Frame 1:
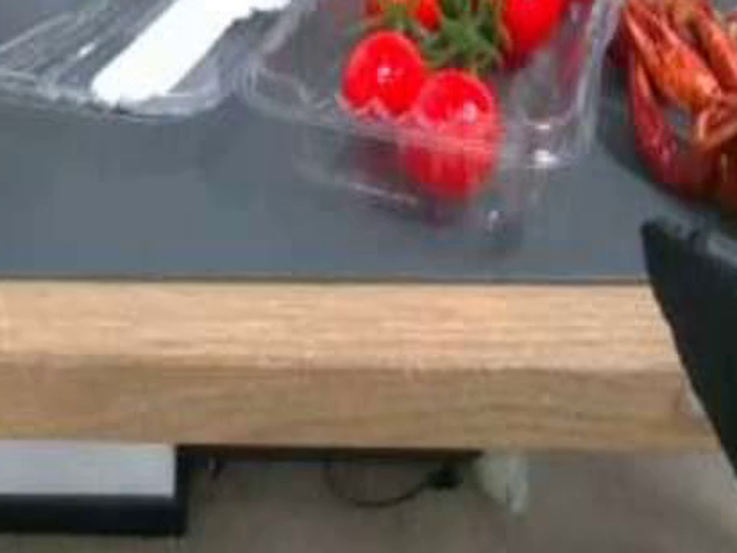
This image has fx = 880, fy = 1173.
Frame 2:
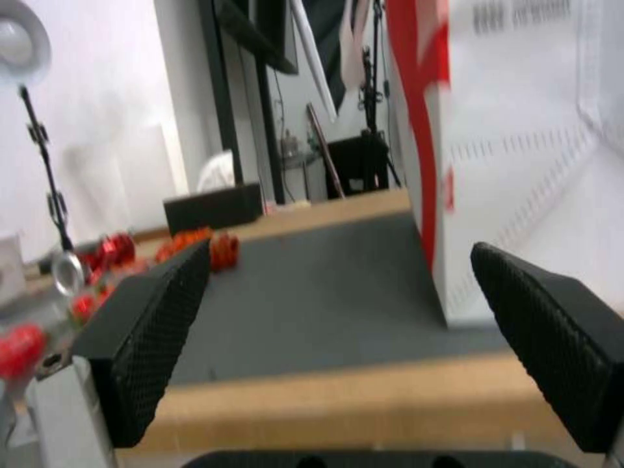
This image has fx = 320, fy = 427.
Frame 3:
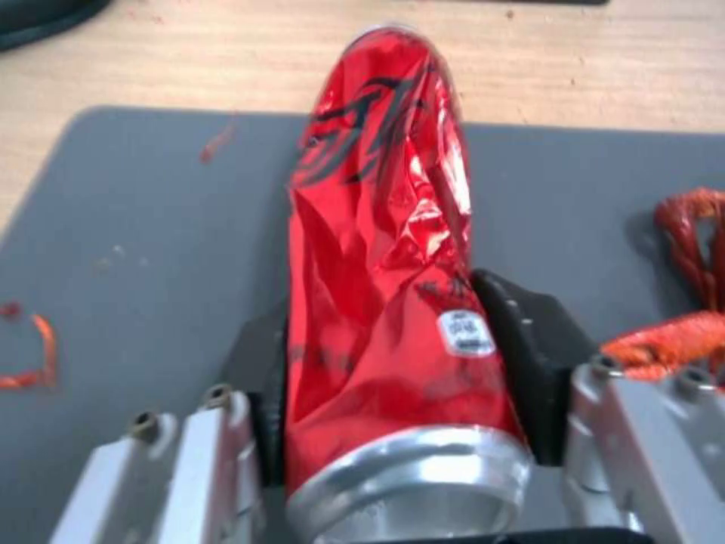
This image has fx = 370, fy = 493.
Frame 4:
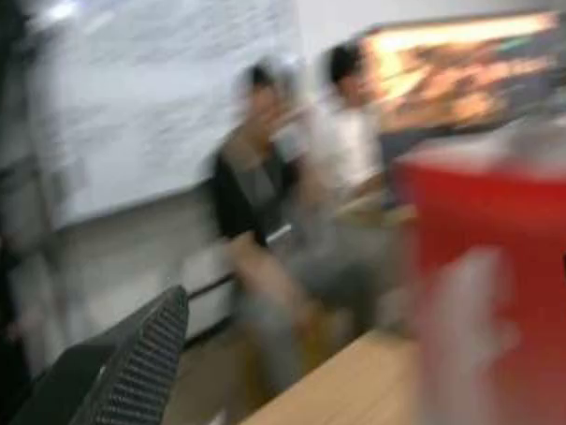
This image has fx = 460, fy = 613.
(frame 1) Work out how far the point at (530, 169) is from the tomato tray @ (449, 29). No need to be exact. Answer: 9 cm
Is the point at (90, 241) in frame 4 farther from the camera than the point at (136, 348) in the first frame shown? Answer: yes
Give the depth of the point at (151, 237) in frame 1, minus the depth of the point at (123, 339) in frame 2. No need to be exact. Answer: 18 cm
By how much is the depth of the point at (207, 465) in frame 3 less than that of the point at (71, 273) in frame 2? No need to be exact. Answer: 46 cm
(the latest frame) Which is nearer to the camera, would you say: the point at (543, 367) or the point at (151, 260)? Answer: the point at (543, 367)
